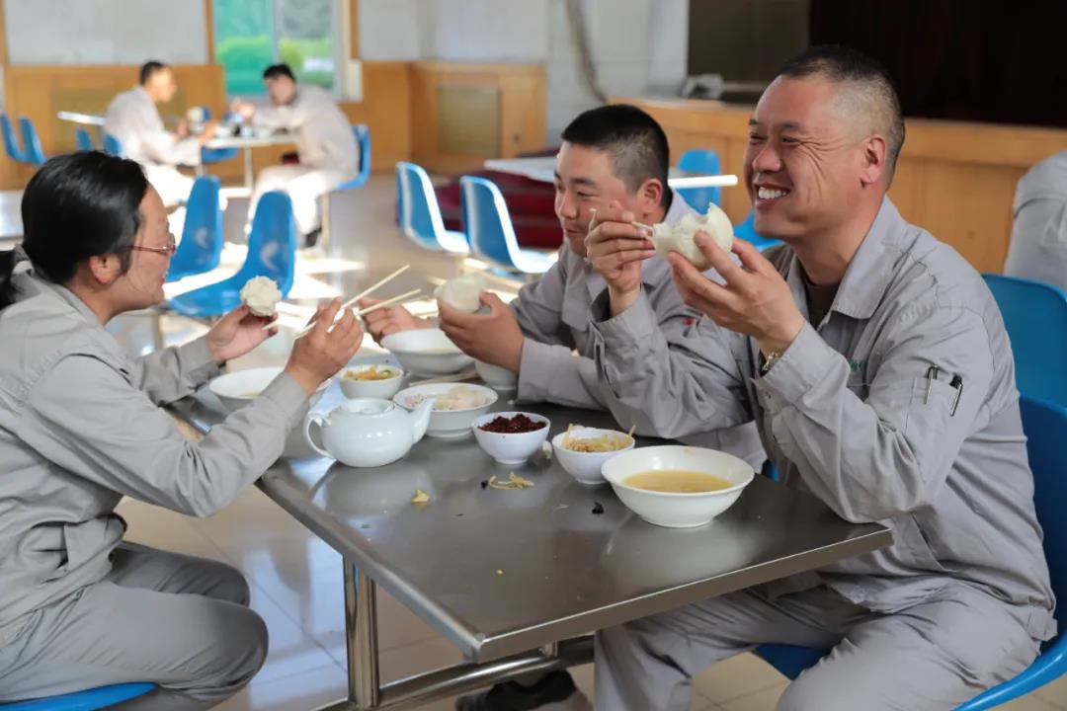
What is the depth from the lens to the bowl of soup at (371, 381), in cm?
221.1
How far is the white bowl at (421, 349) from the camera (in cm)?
244.5
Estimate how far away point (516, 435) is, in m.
1.84
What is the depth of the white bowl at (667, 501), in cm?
162.8
